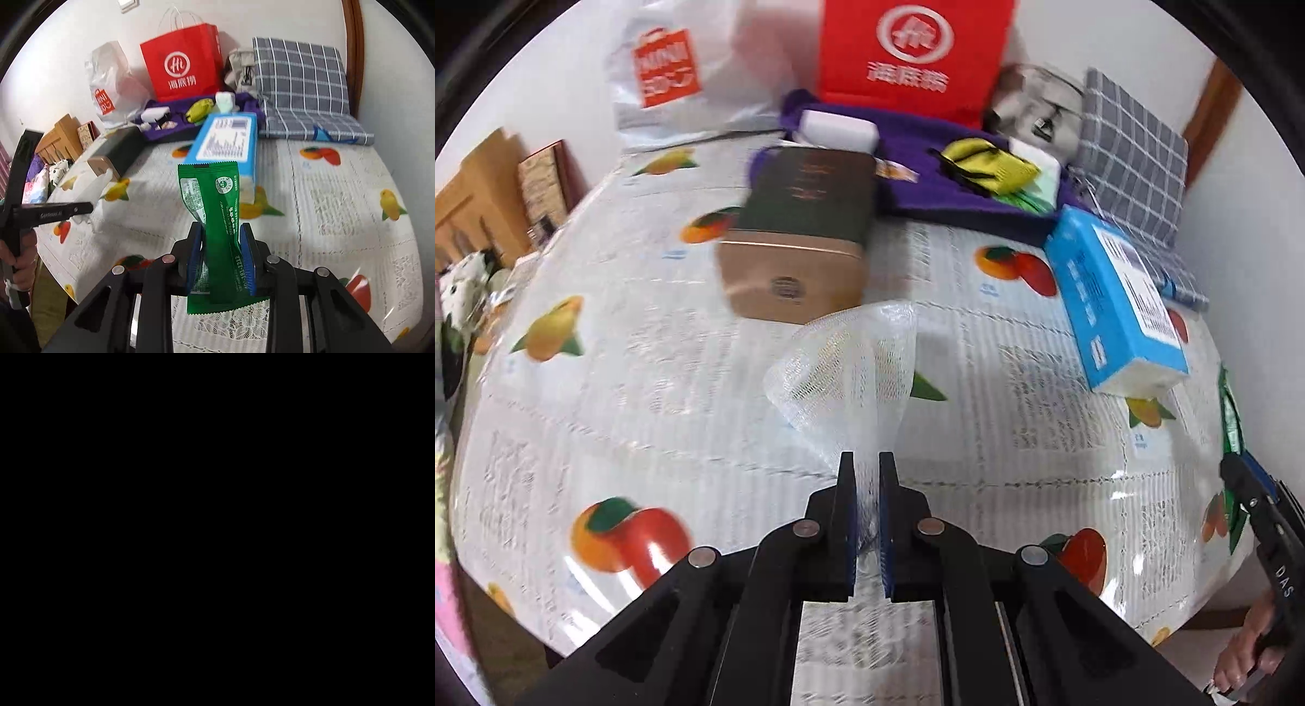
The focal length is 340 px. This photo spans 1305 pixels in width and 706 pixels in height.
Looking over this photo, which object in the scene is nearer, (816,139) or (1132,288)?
(1132,288)

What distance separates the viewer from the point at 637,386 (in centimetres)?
16.8

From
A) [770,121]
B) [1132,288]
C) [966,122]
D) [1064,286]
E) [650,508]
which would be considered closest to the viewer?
[650,508]

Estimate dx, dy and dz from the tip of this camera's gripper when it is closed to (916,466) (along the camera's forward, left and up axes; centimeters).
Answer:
(4.0, -2.7, -1.2)

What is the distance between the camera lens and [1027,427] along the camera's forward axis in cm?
18.9

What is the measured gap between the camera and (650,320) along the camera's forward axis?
7.45 inches

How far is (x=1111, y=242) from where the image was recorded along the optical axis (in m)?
0.21

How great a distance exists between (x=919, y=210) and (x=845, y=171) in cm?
7.8

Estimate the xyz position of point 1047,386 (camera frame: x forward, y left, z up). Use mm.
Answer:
(205, -126, -6)

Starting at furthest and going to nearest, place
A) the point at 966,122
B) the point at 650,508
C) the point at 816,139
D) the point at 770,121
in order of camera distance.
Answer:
the point at 966,122 > the point at 770,121 > the point at 816,139 > the point at 650,508

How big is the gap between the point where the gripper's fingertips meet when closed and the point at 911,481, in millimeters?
47

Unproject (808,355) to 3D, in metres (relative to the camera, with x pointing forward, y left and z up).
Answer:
(0.138, 0.024, 0.009)

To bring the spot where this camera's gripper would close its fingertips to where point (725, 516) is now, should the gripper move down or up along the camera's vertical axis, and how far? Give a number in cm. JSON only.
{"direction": "down", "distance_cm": 3.4}

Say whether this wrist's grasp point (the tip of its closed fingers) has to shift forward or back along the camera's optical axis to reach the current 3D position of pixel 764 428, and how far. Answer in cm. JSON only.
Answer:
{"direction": "forward", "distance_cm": 3.8}

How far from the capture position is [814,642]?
0.12 metres

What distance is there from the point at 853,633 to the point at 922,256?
0.25 meters

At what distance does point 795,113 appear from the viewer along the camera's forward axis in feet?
0.99

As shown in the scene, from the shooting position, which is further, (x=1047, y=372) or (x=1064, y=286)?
(x=1064, y=286)

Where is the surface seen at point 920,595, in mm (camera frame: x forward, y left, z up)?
(63, -13, -50)

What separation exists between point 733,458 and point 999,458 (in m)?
0.15

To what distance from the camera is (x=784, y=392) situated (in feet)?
0.44

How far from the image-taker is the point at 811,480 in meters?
0.16

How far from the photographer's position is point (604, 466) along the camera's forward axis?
0.14m

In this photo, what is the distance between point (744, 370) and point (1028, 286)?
0.23m

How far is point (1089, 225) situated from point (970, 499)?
9.61 inches

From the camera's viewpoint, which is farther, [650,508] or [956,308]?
[956,308]

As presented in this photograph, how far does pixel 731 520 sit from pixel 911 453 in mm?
100
